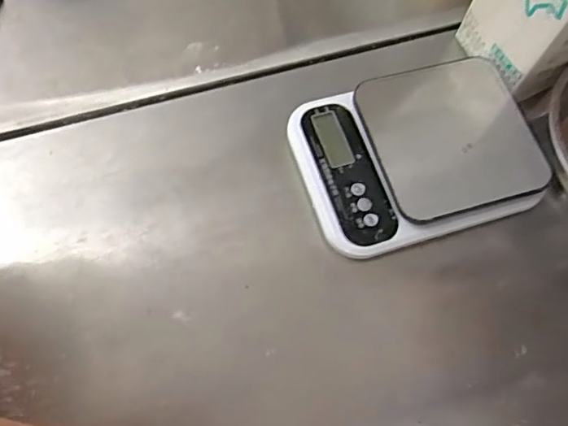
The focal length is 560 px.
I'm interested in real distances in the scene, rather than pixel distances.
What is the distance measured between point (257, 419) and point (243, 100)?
0.893ft

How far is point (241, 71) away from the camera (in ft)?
1.721

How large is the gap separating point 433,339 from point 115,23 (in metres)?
0.412

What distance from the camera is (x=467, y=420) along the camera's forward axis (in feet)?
1.386

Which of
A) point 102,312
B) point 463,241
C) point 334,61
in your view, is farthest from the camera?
point 334,61

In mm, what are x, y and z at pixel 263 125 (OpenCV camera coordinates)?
(-18, -77, 498)

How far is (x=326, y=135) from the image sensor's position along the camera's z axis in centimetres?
48.7

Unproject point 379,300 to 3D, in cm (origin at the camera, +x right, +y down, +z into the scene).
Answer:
(7.7, 7.1, 45.6)

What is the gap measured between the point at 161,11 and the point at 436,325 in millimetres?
389

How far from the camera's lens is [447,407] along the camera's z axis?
0.427 m

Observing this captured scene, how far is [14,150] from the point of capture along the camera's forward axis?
486mm

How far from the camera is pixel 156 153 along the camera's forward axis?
0.491m

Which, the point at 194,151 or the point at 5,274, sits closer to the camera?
the point at 5,274

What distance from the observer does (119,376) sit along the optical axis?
42.4 cm

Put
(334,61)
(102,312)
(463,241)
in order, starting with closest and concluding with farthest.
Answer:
1. (102,312)
2. (463,241)
3. (334,61)

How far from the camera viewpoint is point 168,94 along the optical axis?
20.24 inches

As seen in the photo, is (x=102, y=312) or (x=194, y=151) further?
(x=194, y=151)

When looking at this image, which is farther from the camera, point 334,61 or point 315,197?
point 334,61

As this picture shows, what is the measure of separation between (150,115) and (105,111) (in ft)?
0.128

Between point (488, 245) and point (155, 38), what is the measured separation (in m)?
0.360

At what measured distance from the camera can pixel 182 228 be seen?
46.4cm

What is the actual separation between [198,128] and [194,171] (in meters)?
0.042

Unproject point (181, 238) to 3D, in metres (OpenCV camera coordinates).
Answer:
(-0.083, 0.021, 0.461)
